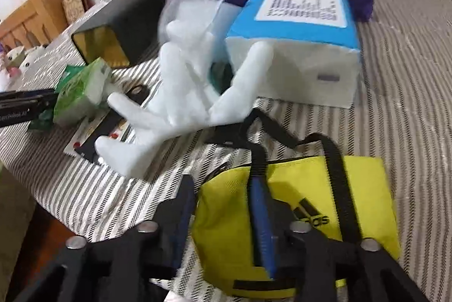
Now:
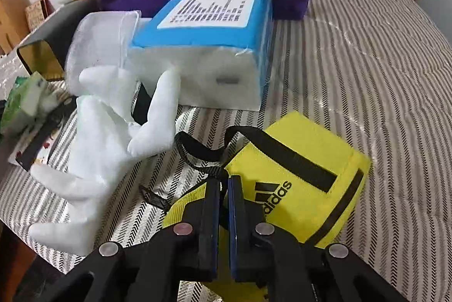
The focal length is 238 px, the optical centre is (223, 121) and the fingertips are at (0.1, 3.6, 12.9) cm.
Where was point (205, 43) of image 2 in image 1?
[312, 39]
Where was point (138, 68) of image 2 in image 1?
[235, 58]
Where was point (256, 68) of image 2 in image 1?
[357, 68]
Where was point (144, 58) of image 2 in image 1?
[244, 47]
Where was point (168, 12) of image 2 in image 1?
[260, 5]
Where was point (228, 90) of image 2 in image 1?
[328, 87]
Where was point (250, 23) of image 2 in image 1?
[348, 23]
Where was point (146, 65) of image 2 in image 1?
[243, 53]
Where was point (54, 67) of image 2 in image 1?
[112, 55]
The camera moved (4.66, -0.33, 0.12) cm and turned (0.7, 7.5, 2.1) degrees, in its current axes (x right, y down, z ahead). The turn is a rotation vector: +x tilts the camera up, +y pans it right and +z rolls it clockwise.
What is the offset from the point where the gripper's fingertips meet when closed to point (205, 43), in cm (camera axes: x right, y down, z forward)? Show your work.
Match in image 1: (312, 39)
Lens distortion: too large to triangulate
Estimated depth ≈ 13.5 cm
Right of the camera ≈ -1.1 cm
Down from the camera ≈ -4.6 cm
Offset = (right, down, depth) − fingertips = (-1.1, -4.6, 13.5) − (0.1, 3.6, 12.9) = (-1.2, -8.2, 0.6) cm
Is that point where the fingertips would close? no
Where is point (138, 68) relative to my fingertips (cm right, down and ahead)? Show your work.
Match in image 1: (235, 58)
Lens distortion: too large to triangulate
Estimated depth ≈ 16.0 cm
Right of the camera ≈ -6.1 cm
Down from the camera ≈ -3.9 cm
Offset = (right, down, depth) − fingertips = (-6.1, -3.9, 16.0) − (0.1, 3.6, 12.9) = (-6.2, -7.5, 3.1) cm
Is that point where the fingertips would close? no
